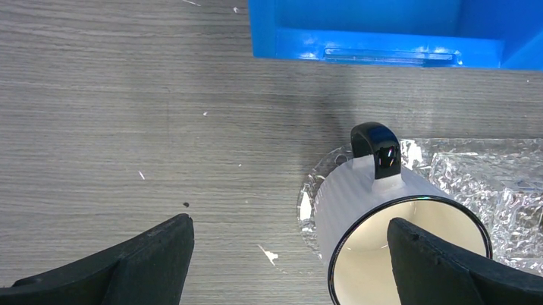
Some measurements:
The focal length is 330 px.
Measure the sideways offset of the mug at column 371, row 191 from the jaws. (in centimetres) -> Right by 4.3 centimetres
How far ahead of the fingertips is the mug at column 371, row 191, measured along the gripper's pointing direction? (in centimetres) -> Around 2.5 centimetres
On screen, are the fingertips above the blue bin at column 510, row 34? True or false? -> False
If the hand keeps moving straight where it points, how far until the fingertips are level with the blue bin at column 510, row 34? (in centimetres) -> Around 9.2 centimetres
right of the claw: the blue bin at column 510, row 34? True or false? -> True
